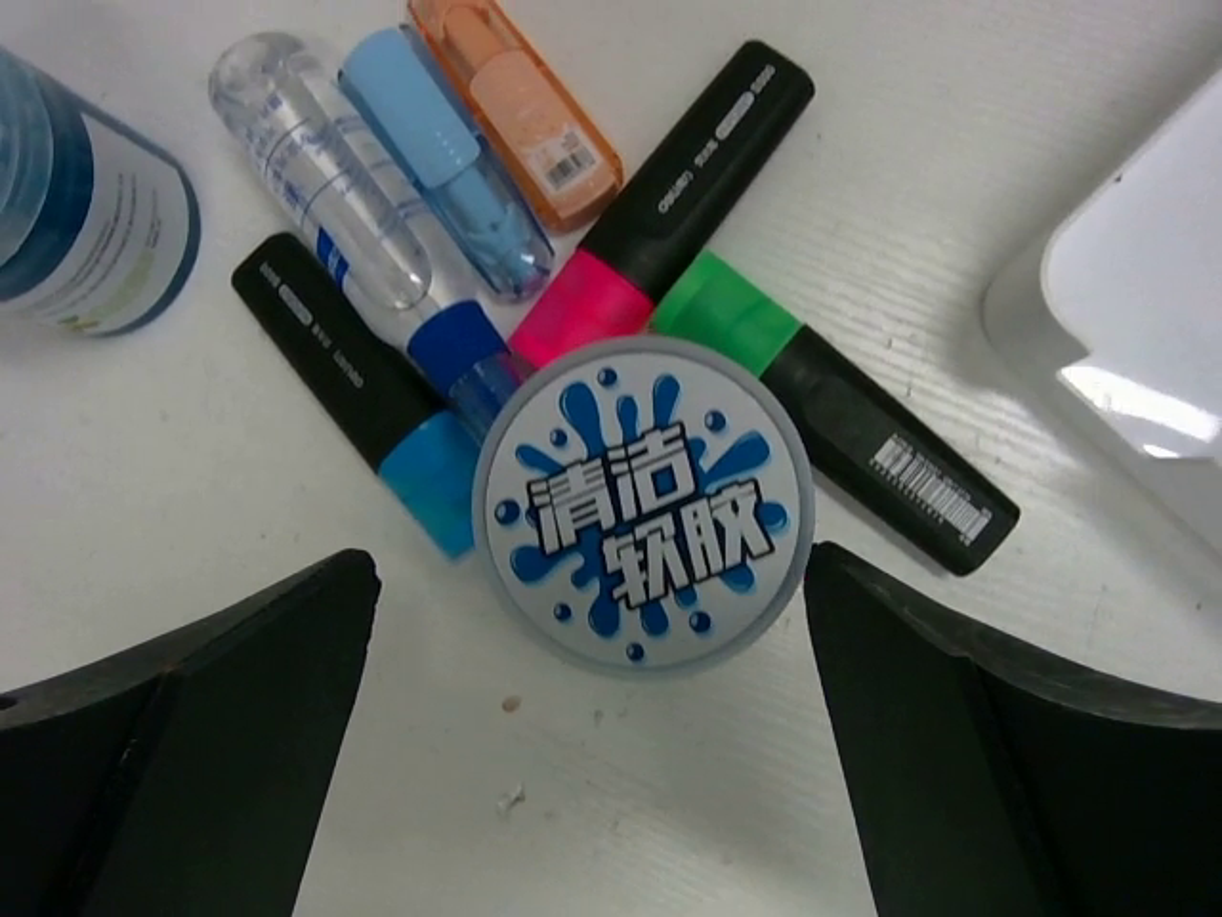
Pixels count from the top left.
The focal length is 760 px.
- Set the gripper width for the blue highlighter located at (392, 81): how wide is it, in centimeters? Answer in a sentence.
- The width across the blue highlighter located at (392, 81) works out to 2.3 cm.
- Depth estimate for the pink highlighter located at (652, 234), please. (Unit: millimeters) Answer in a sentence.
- Measured from the camera, the pink highlighter located at (652, 234) is 195 mm away.
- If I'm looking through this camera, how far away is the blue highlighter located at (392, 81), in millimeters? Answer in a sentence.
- In camera coordinates, the blue highlighter located at (392, 81) has a depth of 205 mm.
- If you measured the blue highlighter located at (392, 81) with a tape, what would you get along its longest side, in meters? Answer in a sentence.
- The true length of the blue highlighter located at (392, 81), not its pixel size, is 0.085 m.
